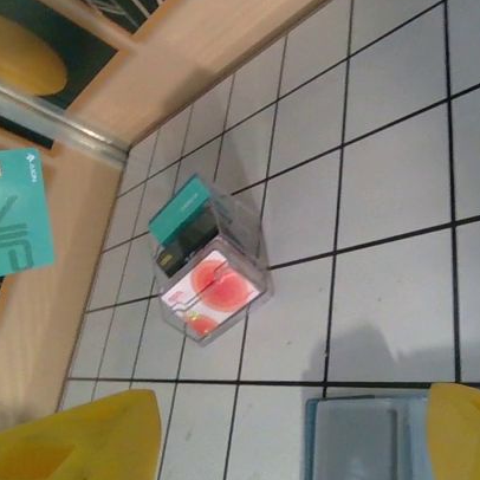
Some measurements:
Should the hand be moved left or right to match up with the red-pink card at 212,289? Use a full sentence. To grasp the red-pink card at 212,289, the jaws have to slide left.
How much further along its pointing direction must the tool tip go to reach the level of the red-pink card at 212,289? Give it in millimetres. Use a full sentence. The fingertips would come level with the red-pink card at 212,289 after a forward move of 283 mm.
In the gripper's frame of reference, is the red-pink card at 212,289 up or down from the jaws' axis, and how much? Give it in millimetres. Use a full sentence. The up/down offset of the red-pink card at 212,289 from the tool axis, in gripper coordinates, is 151 mm down.
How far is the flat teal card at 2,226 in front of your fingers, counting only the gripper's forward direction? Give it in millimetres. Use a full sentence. Ignoring sideways offset, the flat teal card at 2,226 is ahead of the fingertips along the gripper's axis by 193 mm.
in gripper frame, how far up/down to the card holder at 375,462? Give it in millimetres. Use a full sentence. The up/down offset of the card holder at 375,462 from the tool axis, in the gripper's own frame, is 162 mm down.
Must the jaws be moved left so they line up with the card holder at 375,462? No.
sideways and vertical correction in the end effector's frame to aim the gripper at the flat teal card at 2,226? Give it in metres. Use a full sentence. The alignment correction needed for the flat teal card at 2,226 in the tool frame is 0.175 m left and 0.049 m down.
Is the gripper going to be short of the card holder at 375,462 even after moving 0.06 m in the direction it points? Yes.
